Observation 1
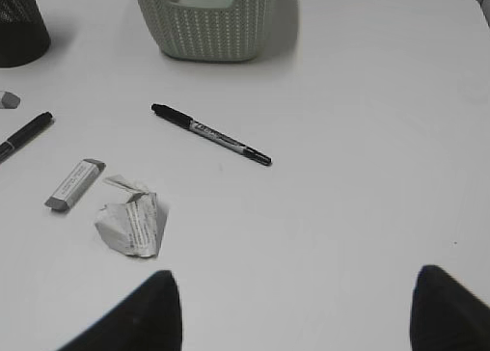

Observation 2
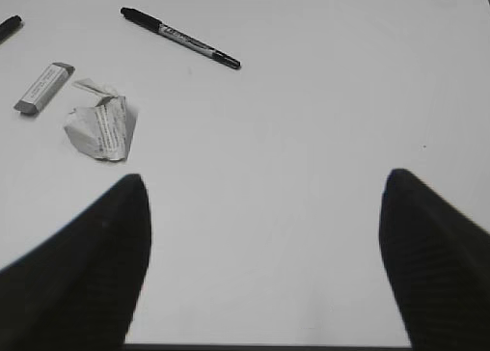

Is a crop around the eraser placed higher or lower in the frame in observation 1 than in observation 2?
lower
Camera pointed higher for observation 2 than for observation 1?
no
